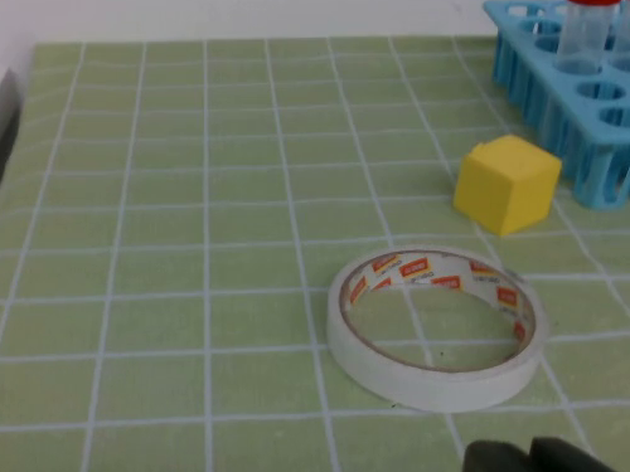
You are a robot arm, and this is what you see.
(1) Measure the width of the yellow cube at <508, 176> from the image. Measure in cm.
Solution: 5.4 centimetres
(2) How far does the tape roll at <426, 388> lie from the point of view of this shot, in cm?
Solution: 31.1 centimetres
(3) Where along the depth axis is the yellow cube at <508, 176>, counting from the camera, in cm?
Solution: 39.4 centimetres
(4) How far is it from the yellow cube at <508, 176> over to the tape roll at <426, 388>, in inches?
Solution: 5.7 inches
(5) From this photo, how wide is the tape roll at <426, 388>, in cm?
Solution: 9.2 centimetres
